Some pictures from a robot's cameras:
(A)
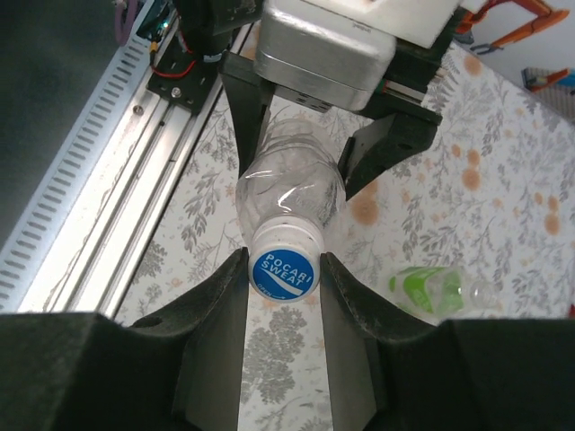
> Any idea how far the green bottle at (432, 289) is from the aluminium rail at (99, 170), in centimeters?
41.8
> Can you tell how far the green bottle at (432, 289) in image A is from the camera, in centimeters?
42.0
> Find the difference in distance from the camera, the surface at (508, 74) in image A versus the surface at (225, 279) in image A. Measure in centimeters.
63.4
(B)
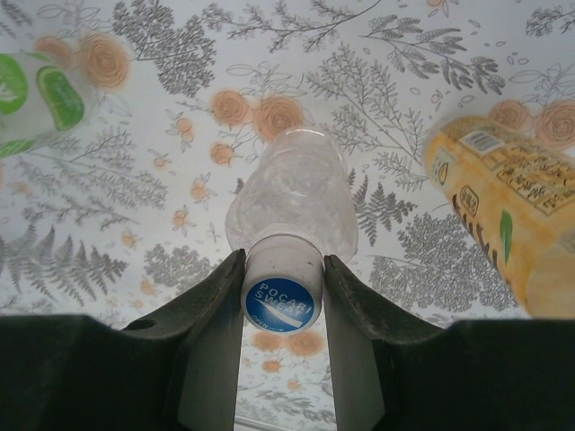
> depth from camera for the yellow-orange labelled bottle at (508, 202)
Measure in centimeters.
15.4
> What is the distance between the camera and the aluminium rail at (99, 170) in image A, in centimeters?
41.1
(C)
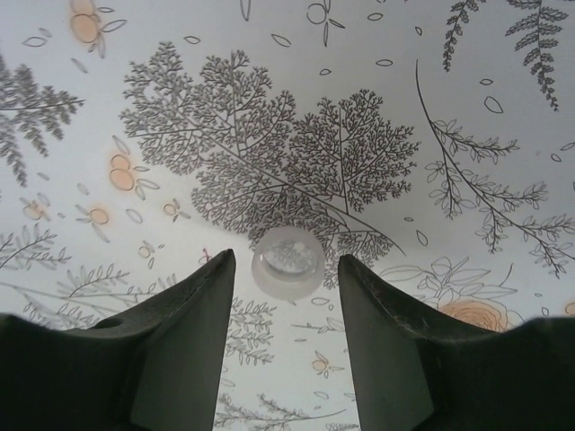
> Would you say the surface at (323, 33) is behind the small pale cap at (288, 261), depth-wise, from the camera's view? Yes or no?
no
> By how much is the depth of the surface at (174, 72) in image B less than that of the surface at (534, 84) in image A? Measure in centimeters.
46.5
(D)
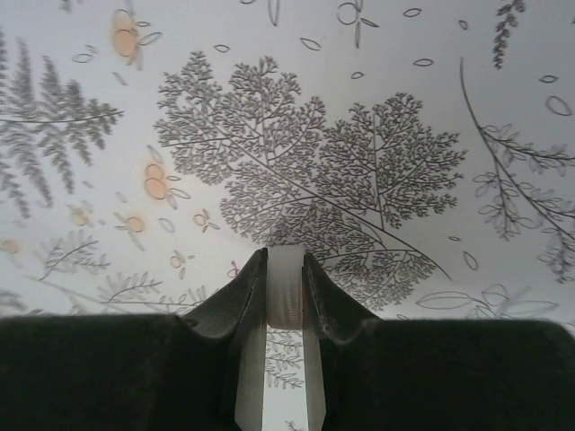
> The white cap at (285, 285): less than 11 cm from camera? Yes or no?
no
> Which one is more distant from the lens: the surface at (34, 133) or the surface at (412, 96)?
surface at (34, 133)
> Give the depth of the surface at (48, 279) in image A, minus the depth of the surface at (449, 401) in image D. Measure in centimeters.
35.0
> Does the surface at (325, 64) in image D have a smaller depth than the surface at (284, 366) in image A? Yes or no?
yes
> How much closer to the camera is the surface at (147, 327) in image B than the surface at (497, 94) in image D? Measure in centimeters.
4.3
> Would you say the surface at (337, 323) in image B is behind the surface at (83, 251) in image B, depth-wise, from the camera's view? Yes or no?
no
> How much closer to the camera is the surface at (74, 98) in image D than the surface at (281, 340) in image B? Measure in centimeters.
23.3
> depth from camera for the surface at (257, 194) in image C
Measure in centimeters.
15.4
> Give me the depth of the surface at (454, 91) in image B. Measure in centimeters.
26.3
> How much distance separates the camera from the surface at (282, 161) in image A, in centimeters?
19.2
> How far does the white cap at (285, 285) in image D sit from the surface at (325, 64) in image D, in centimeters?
8.1
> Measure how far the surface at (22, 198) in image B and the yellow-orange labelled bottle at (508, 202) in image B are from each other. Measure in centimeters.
40.5
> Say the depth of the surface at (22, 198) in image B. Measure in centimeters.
34.3
